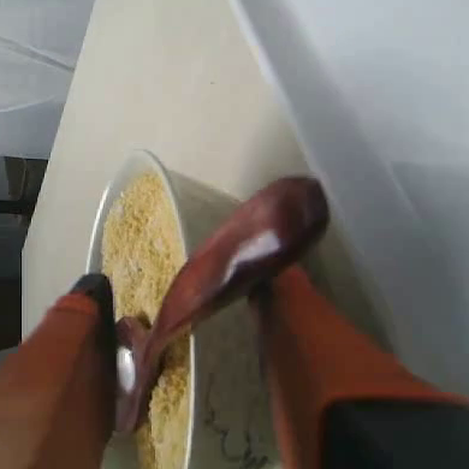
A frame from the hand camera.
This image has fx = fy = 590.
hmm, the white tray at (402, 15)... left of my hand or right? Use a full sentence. Relative to my fingers, the white tray is on my right.
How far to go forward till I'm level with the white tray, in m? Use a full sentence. Along the gripper's pointing direction, the white tray lies ahead of the fingertips by 0.066 m.
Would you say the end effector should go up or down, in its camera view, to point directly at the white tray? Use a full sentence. To point right at the white tray, the image-frame shift for the gripper is up.
